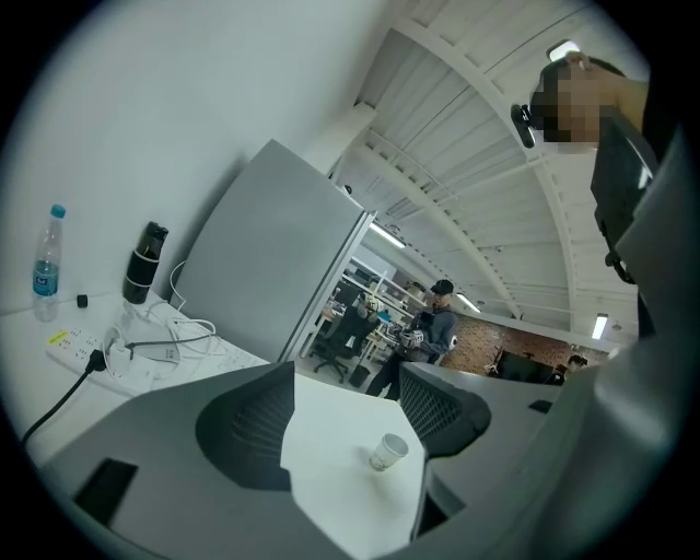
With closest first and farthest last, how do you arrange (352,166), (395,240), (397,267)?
1. (352,166)
2. (395,240)
3. (397,267)

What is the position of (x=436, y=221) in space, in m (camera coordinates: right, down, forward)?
(1.352, -0.906, 2.311)

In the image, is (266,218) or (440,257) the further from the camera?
(440,257)

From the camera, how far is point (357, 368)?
228.3cm

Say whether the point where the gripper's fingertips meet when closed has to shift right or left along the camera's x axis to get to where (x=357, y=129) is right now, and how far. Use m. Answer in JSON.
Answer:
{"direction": "right", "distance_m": 0.063}

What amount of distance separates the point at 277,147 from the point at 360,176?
2.441m

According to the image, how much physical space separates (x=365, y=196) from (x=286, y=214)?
9.392 feet

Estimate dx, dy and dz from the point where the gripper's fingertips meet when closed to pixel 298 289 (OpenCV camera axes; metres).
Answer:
(-0.211, -0.016, 0.524)

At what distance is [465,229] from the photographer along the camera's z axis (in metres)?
2.298

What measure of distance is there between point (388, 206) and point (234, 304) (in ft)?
10.045

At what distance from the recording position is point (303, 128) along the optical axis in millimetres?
834

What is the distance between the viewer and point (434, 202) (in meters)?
2.194

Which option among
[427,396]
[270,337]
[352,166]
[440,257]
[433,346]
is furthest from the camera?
[440,257]

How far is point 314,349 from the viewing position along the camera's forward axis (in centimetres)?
262.3

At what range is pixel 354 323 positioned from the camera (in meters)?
2.107

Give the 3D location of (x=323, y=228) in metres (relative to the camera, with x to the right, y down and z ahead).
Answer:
(-0.106, -0.208, 0.642)

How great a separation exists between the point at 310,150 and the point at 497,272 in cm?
376.8

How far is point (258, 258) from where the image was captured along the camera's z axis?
0.562 meters

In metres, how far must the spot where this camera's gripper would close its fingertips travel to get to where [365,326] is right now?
2.121

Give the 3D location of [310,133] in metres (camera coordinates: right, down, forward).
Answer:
(-0.291, -1.075, 0.965)

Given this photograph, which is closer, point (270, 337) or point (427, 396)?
point (427, 396)

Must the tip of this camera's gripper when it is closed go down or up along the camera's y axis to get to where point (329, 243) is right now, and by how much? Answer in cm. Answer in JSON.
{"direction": "up", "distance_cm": 20.2}

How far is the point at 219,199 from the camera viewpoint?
1.873 feet

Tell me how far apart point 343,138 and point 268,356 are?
173.4 cm

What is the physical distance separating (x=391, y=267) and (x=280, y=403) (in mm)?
4399

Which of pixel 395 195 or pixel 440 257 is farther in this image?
pixel 440 257

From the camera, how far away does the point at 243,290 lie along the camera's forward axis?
1.812ft
